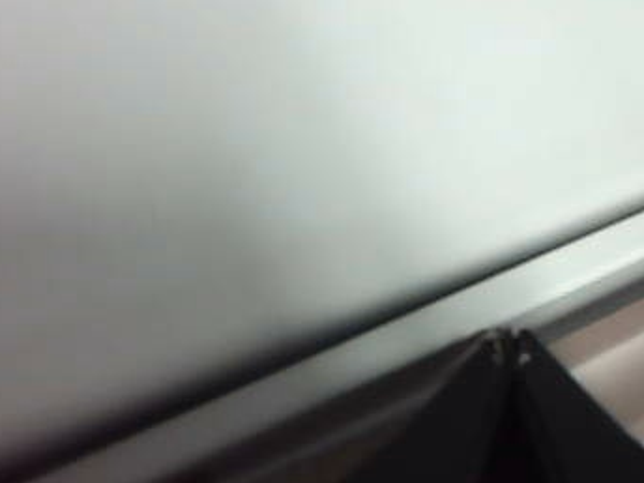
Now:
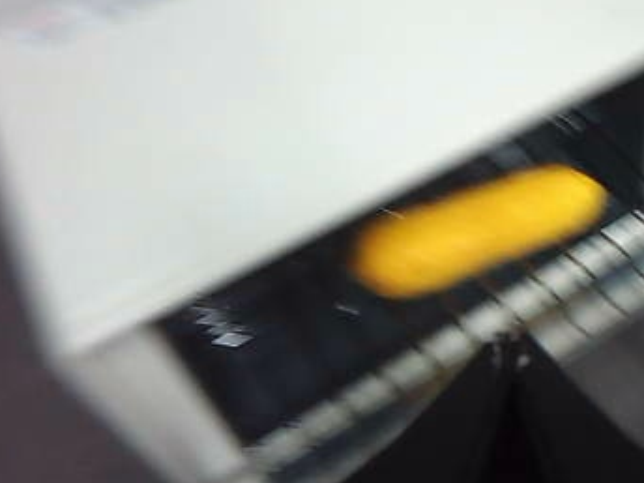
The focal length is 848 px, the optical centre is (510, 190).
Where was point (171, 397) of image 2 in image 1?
out of view
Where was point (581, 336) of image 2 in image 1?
hidden
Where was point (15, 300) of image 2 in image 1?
out of view
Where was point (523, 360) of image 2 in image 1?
on the gripper
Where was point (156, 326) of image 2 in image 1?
out of view
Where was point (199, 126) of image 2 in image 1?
out of view
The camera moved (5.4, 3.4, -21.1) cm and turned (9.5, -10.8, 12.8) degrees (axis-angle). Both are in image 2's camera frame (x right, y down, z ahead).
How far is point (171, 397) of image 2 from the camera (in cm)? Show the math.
Same point in image 1: out of view, so can't triangulate
Estimated depth ≈ 33.9 cm
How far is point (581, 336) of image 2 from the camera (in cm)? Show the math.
Same point in image 1: hidden, so can't triangulate
Estimated depth ≈ 50.0 cm
